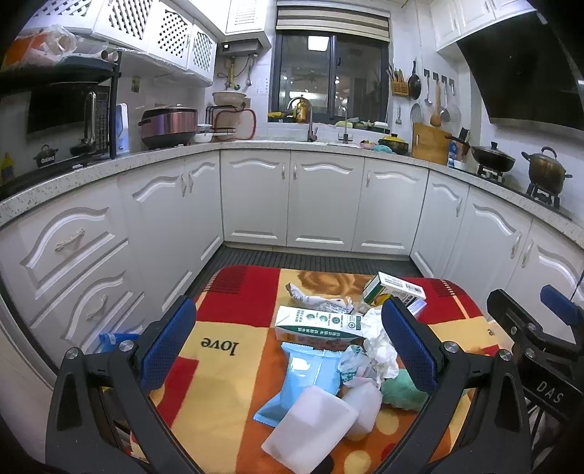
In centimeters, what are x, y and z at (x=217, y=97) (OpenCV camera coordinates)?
(-56.2, -111.8, 146.5)

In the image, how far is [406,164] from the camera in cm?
125.8

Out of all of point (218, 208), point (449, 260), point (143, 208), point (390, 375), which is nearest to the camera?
point (390, 375)

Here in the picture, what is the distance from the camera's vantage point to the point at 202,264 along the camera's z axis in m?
1.274

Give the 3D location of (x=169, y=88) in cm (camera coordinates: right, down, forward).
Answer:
(-85.8, -107.6, 117.8)

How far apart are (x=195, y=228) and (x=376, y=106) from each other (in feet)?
6.089

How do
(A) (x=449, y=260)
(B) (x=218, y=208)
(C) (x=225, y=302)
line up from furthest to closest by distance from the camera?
(B) (x=218, y=208)
(A) (x=449, y=260)
(C) (x=225, y=302)

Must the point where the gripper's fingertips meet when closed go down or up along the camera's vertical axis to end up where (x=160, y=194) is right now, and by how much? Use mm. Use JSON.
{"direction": "up", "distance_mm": 210}

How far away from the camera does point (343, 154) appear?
128.2cm

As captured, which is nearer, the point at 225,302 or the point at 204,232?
the point at 225,302

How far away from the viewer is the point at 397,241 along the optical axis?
1491 millimetres

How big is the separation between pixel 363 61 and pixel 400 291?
2.198 metres

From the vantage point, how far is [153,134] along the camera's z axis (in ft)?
3.076

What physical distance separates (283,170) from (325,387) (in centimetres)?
129.7

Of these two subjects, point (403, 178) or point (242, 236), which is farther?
point (242, 236)

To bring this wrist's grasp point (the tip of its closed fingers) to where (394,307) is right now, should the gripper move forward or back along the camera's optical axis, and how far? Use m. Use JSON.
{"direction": "back", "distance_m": 0.034}

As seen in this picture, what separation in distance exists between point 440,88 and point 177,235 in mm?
2118

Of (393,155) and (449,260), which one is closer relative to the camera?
(449,260)

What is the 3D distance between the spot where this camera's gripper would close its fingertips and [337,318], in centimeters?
18.8

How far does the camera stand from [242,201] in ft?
4.822

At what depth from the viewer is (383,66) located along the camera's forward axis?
151.2 centimetres

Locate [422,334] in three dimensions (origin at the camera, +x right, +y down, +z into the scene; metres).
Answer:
(0.054, 0.039, 0.073)

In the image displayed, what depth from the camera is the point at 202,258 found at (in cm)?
124.9

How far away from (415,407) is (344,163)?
4.339 feet

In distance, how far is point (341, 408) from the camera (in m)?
0.156

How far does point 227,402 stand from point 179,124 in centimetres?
119.5

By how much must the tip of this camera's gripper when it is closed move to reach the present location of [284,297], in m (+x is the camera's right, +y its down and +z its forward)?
(-0.008, 0.074, 0.275)
